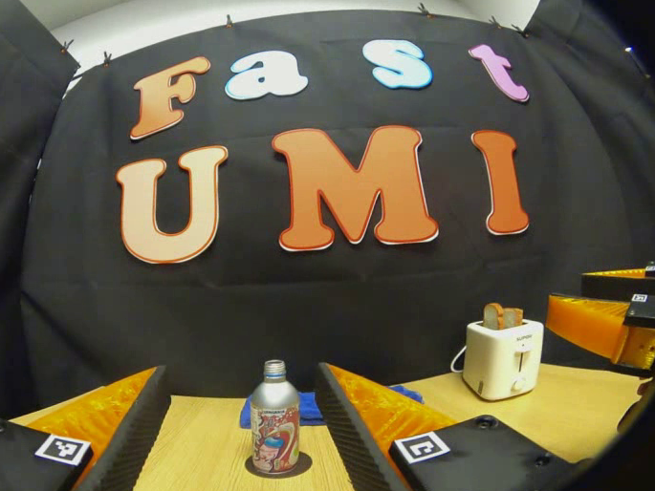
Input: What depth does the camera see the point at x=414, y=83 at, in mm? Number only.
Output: 762
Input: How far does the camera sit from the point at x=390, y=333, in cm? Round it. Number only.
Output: 66
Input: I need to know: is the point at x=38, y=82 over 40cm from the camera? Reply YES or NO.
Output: YES
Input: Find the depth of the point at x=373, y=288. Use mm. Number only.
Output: 657
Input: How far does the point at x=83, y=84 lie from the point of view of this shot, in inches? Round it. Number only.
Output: 30
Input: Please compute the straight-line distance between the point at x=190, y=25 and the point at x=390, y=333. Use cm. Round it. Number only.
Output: 150
